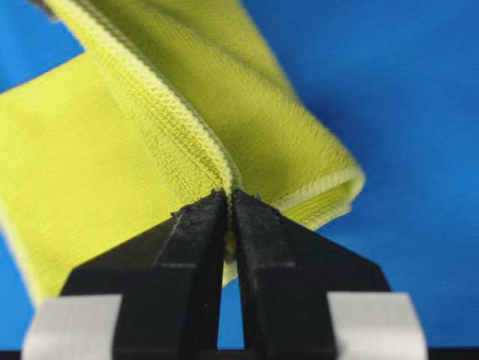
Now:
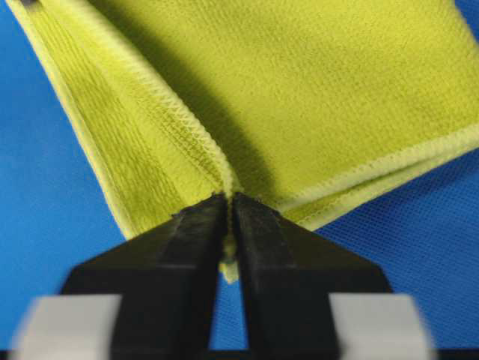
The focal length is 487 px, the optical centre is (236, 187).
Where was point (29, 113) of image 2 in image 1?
out of view
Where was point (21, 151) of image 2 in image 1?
out of view
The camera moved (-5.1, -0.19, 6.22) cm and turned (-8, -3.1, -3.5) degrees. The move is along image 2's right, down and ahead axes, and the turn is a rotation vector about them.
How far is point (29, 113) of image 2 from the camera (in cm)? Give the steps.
Match in image 1: out of view, so can't triangulate
Depth by eye ≈ 18.9 cm
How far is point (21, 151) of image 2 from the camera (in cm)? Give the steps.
Match in image 1: out of view, so can't triangulate
Depth by eye ≈ 19.1 cm
